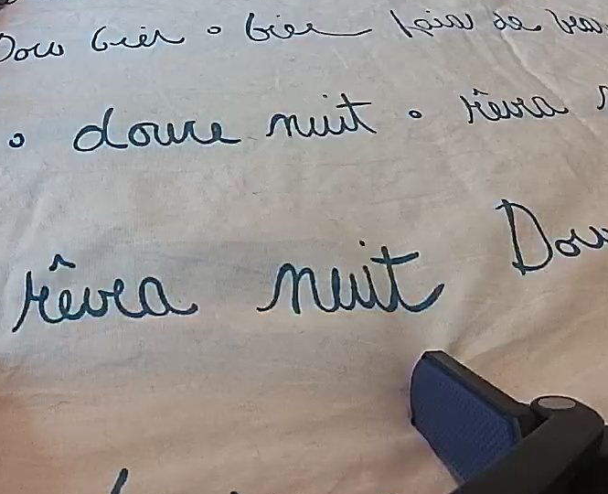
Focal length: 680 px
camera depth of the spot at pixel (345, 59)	245 millimetres
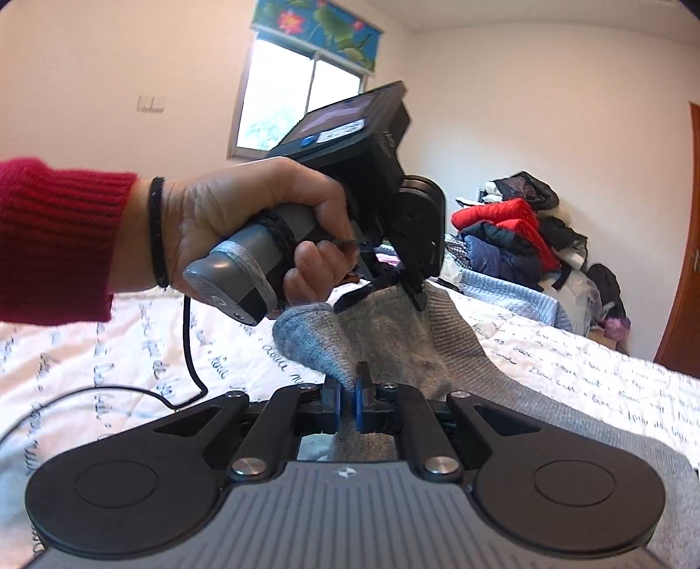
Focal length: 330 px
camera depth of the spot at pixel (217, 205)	144 millimetres
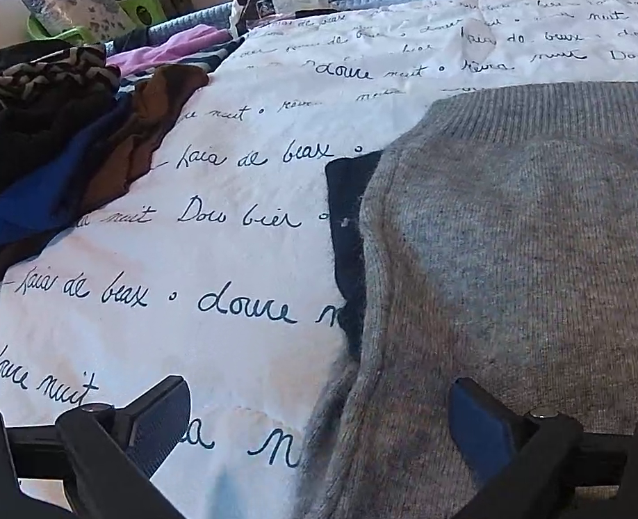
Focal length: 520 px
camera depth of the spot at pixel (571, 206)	191 millimetres
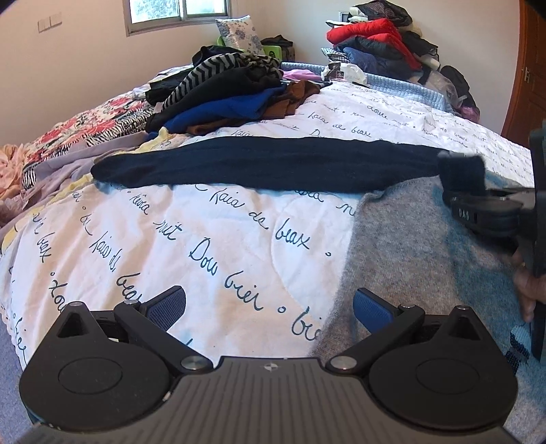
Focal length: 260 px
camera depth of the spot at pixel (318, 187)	264 millimetres
